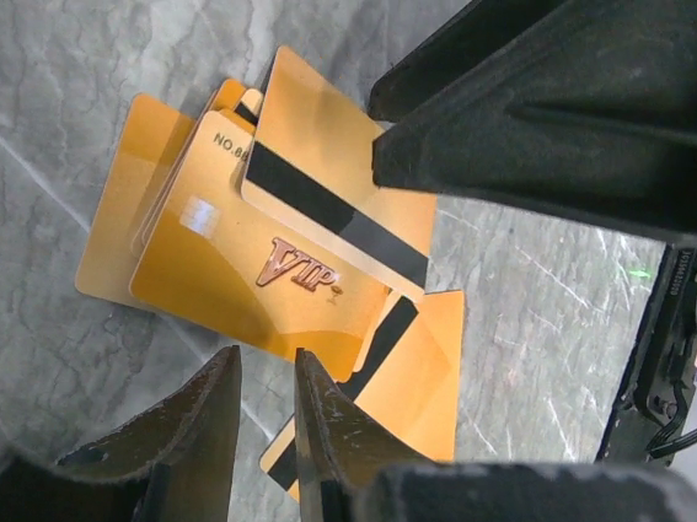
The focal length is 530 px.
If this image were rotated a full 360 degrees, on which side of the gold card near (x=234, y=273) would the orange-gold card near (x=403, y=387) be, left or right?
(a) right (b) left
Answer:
(a)
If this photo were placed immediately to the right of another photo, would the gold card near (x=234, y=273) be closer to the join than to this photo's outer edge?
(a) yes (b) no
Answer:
(a)
